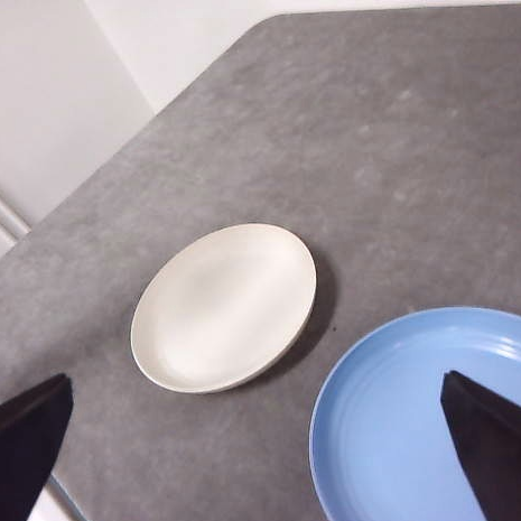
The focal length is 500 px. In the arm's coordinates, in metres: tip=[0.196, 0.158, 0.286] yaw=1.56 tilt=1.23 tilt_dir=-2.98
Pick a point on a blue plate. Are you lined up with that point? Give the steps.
Blue plate: at (394, 426)
Going straight down, the gripper lands: below the image
Gap right in the image: about -0.004 m
Gap up in the image: about 0.119 m
Image right, in the arm's axes = (cos(yaw), sin(yaw)) = (cos(1.56), sin(1.56)) = (0.011, 1.000)
Image up, in the arm's axes = (-sin(yaw), cos(yaw)) = (-1.000, 0.011)
Move = gap right * image right + gap up * image up = -0.004 * (0.011, 1.000) + 0.119 * (-1.000, 0.011) = (-0.119, -0.003) m
Target = tip + move = (0.196, 0.158) + (-0.119, -0.003) = (0.077, 0.155) m
Distance to move = sqrt((-0.119)^2 + (-0.003)^2) = 0.119 m
Lined up (within 0.02 m)? 0.119 >= 0.02, so no
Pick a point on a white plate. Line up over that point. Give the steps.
White plate: at (226, 306)
Going straight down, the gripper lands: below the image
Gap right in the image: about -0.140 m
Gap up in the image: about 0.274 m
Image right, in the arm's axes = (cos(yaw), sin(yaw)) = (cos(1.56), sin(1.56)) = (0.011, 1.000)
Image up, in the arm's axes = (-sin(yaw), cos(yaw)) = (-1.000, 0.011)
Move = gap right * image right + gap up * image up = -0.140 * (0.011, 1.000) + 0.274 * (-1.000, 0.011) = (-0.276, -0.137) m
Target = tip + move = (0.196, 0.158) + (-0.276, -0.137) = (-0.080, 0.021) m
Distance to move = sqrt((-0.276)^2 + (-0.137)^2) = 0.308 m
Already lined up (within 0.02 m)? 0.308 >= 0.02, so no
